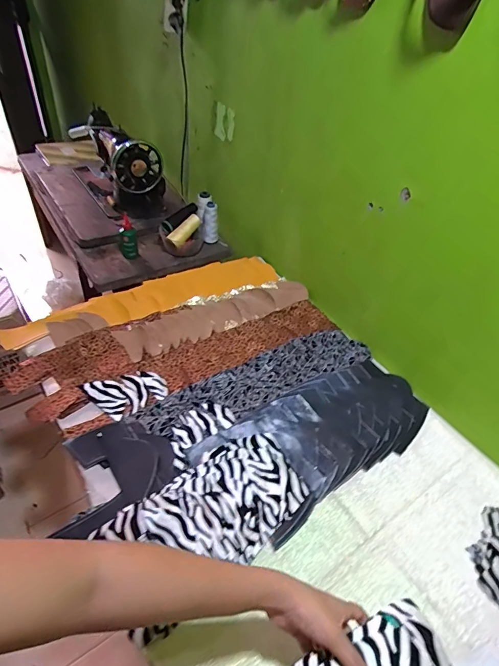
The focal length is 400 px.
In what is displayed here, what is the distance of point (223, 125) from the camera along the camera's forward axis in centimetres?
109.5

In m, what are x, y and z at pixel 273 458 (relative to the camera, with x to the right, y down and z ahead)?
(0.039, 0.202, 0.640)

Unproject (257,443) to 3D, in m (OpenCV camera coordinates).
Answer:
(0.014, 0.182, 0.652)

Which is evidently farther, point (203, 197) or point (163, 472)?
point (203, 197)

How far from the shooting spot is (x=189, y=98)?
3.723 ft

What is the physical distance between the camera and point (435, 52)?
0.557m

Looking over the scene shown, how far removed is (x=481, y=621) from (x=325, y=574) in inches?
8.12

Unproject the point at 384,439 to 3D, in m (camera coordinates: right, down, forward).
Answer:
(0.237, 0.186, 0.693)

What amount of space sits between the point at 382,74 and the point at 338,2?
15.3 centimetres

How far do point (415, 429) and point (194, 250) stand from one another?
2.350 ft

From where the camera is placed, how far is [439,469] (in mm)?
684

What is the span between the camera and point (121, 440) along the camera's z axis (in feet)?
2.144

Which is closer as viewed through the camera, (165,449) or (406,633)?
(406,633)

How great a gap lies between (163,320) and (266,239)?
39.0 cm

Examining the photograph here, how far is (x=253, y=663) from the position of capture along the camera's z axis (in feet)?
1.570

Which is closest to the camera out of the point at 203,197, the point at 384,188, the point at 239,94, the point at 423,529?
the point at 423,529

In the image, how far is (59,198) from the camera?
48.88 inches

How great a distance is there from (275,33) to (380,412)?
2.578 ft

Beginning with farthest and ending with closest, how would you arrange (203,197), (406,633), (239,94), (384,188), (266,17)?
(203,197) → (239,94) → (266,17) → (384,188) → (406,633)

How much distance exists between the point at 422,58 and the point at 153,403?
0.697 m

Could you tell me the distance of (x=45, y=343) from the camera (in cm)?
81.6

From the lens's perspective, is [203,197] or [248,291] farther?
[203,197]

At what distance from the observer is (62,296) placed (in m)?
1.897
